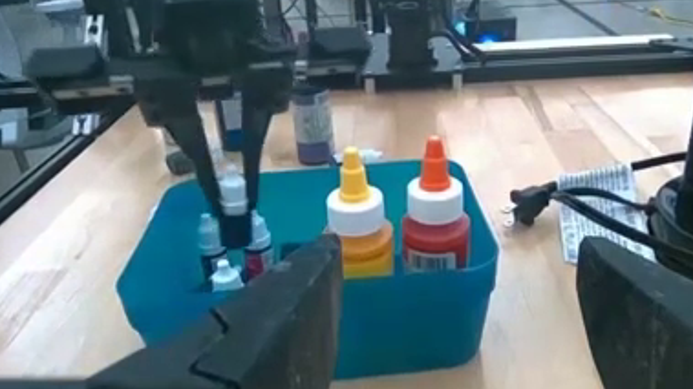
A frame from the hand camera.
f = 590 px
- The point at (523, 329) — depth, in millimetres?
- 328 mm
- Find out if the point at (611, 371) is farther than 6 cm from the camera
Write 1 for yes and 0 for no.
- 1
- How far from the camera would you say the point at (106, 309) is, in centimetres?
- 38.6 cm
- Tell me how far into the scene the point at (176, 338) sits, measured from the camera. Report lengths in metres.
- 0.071 m
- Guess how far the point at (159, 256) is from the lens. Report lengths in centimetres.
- 34.2 cm
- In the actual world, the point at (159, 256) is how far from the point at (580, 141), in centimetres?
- 39.2 cm
